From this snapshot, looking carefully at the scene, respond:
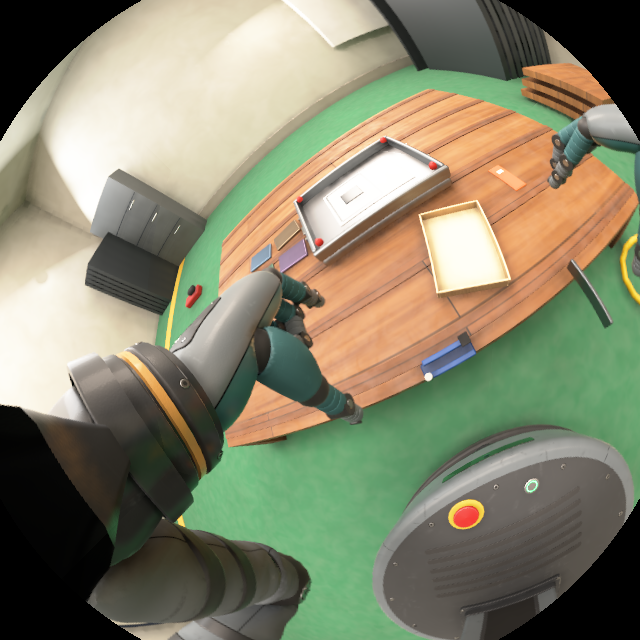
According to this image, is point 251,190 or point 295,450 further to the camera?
point 251,190

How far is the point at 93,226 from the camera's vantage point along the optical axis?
1.340 meters

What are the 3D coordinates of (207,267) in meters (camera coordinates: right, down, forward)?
(-0.862, -0.402, 1.510)

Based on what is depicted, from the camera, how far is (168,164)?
1.516 meters

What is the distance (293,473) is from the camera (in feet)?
1.827

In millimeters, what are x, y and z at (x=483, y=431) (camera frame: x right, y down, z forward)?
(339, 231, 328)

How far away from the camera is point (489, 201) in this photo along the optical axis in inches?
12.00

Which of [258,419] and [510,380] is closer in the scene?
[510,380]

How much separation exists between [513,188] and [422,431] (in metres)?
0.562

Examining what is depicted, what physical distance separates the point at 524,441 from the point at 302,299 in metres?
0.328

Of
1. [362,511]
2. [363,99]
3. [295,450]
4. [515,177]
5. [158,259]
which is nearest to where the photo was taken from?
[515,177]

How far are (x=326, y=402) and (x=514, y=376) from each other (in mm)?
451

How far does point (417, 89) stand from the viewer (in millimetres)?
805

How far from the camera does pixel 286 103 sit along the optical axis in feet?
4.567

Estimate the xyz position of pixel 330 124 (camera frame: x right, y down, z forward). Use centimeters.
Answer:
(8.1, -150.2, 122.6)

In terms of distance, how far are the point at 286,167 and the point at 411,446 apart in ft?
5.585

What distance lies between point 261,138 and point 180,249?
151.6cm

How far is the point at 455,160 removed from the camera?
372 millimetres

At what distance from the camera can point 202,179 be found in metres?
1.824

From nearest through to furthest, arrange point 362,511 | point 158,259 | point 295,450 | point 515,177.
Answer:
point 515,177, point 362,511, point 295,450, point 158,259

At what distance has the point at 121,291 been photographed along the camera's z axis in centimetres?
163.2

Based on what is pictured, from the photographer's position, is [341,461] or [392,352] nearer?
[392,352]

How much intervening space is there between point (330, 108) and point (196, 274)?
201.3cm
